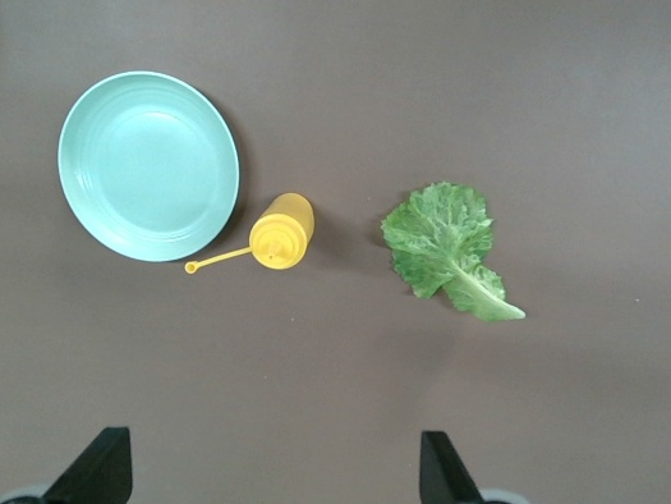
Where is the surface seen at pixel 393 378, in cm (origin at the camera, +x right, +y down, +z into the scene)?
(6.8, 14.9, 58.7)

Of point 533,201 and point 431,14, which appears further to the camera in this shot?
point 533,201

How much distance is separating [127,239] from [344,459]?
0.38 m

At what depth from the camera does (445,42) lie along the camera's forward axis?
19.60 inches

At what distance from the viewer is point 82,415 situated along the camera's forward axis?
0.62m

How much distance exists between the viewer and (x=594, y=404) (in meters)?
0.58

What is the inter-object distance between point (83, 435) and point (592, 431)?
636 millimetres

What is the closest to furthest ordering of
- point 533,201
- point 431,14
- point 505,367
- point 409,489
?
point 431,14 < point 533,201 < point 505,367 < point 409,489

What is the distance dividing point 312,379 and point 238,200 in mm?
230

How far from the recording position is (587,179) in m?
0.52

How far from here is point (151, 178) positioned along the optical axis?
0.54 m

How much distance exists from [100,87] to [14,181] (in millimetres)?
165

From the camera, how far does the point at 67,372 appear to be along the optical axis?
606 mm

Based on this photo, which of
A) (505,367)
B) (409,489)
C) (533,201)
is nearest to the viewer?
(533,201)

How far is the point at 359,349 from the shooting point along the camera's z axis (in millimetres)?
580

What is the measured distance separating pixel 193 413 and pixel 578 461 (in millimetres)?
474

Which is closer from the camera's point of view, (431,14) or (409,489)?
(431,14)

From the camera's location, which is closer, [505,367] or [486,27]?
[486,27]

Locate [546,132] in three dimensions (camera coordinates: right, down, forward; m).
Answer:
(0.214, -0.122, 0.514)

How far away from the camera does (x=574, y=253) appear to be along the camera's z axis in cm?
54.2

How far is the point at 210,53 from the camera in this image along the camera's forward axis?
50.9 cm

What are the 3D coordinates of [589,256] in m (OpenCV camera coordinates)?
(0.273, 0.005, 0.542)

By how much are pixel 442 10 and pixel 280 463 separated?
0.55 metres
